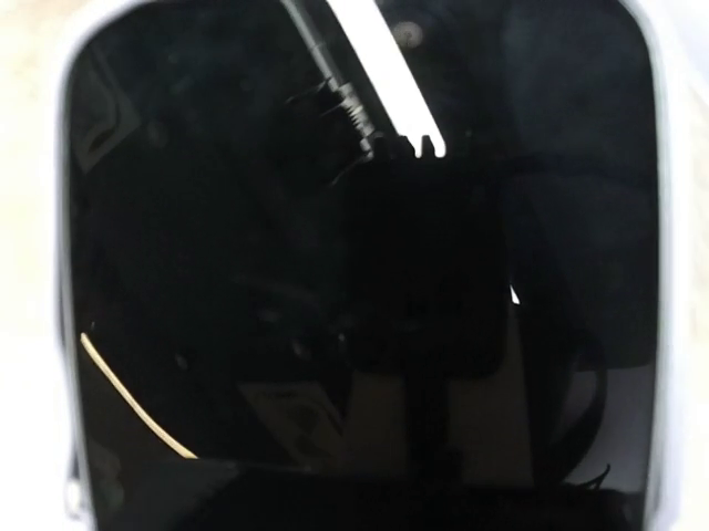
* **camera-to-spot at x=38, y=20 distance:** 298 mm
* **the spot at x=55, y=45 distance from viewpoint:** 293 mm
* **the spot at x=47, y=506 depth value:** 194 mm
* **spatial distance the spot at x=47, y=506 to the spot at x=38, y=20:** 271 mm
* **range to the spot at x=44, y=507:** 194 mm
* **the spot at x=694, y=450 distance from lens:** 301 mm
